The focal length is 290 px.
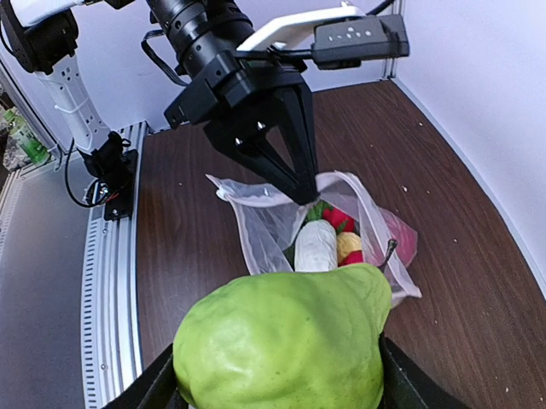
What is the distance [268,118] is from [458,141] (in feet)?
1.983

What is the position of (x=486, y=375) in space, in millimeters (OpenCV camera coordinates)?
(322, 266, 307)

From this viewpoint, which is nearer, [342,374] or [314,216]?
[342,374]

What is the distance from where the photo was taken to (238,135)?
0.184 meters

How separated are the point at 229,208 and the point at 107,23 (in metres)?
0.522

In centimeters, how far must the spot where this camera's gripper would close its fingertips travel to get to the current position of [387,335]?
35.4

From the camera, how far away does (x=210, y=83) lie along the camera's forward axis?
143 mm

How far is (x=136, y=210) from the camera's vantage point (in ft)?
1.817

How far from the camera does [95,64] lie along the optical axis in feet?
1.851

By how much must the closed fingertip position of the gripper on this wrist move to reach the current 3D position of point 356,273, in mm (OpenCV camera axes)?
(29, -28, 14)

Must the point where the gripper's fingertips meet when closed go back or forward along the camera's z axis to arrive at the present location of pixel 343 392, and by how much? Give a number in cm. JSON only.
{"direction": "back", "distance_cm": 3.2}

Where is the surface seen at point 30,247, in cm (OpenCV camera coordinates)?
(-60.4, 11.0, 52.3)

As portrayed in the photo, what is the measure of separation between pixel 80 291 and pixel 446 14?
37.69 inches

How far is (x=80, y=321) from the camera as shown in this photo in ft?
1.374

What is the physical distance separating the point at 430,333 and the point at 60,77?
26.82 inches

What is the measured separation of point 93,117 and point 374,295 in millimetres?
516

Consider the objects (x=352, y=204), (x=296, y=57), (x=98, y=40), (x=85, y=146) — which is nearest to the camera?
(x=296, y=57)

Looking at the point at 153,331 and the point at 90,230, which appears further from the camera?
the point at 90,230

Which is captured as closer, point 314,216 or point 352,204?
point 352,204

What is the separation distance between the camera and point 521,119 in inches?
14.96

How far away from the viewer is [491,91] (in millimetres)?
433

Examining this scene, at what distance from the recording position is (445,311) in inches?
14.96

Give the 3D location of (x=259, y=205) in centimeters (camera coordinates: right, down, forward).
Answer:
(-1.4, 0.2, 22.7)

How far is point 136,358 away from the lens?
0.381 meters

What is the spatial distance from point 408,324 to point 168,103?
748 mm

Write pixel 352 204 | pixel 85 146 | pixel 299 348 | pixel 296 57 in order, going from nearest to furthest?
pixel 299 348, pixel 296 57, pixel 352 204, pixel 85 146

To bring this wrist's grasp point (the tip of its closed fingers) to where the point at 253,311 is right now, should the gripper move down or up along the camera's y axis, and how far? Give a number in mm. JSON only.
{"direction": "up", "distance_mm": 28}
